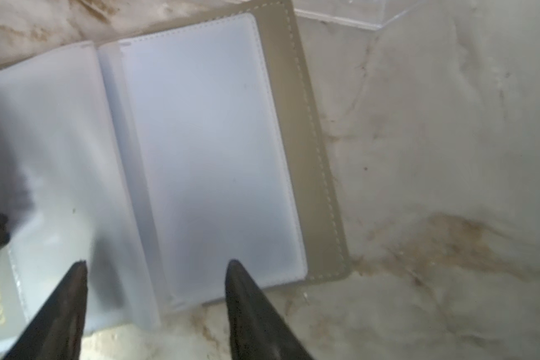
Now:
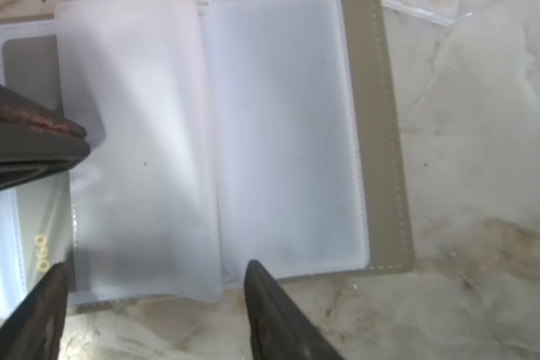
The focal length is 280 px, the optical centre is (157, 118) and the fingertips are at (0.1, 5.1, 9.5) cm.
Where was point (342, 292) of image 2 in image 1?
[293, 302]
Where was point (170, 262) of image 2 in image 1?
[116, 293]
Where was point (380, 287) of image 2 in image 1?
[330, 293]
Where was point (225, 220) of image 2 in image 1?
[160, 252]
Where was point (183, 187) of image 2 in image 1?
[113, 228]
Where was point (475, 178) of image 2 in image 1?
[416, 176]
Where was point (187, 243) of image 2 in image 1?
[126, 276]
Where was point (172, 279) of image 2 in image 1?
[121, 308]
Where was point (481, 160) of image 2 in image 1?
[421, 158]
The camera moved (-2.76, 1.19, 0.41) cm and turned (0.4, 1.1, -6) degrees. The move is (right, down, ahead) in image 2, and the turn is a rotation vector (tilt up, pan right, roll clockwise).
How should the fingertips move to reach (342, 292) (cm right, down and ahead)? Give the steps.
Same point in image 1: (293, 302)
Lens distortion: small
With the camera's turn undone = (293, 302) rotated by (-0.4, -1.1, 6) degrees = (267, 316)
Disparity in x = 267 - 342 = -75 px
Pixels from centre = 267 - 157 = 110 px
Depth = (focal length * move right - pixels from centre * move ahead) / disparity = (280 * (-2.76) - 110 * 0.41) / (-75) = (-772.8 - 45.1) / (-75) = -817.9 / (-75) = 10.9 cm
Right of the camera ~ 7.2 cm
Down from the camera ~ 6.3 cm
Offset = (right, down, depth) - fingertips = (7.2, 6.3, 10.9) - (0.1, 5.1, 9.5) = (7.1, 1.2, 1.4) cm
Is that point where the fingertips would close? no
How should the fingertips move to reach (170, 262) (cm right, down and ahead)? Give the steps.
Same point in image 1: (116, 293)
Lens distortion: small
With the camera's turn undone = (116, 293) rotated by (-0.4, -1.1, 6) degrees = (92, 291)
Disparity in x = 92 - 170 = -78 px
Pixels from centre = 92 - 157 = -65 px
Depth = (focal length * move right - pixels from centre * move ahead) / disparity = (280 * (-2.76) - (-65) * 0.41) / (-78) = (-772.8 - (-26.65)) / (-78) = -746.15 / (-78) = 9.6 cm
Right of the camera ~ 0.5 cm
Down from the camera ~ 4.6 cm
Offset = (right, down, depth) - fingertips = (0.5, 4.6, 9.6) - (0.1, 5.1, 9.5) = (0.4, -0.5, 0.1) cm
Is that point where the fingertips would close? yes
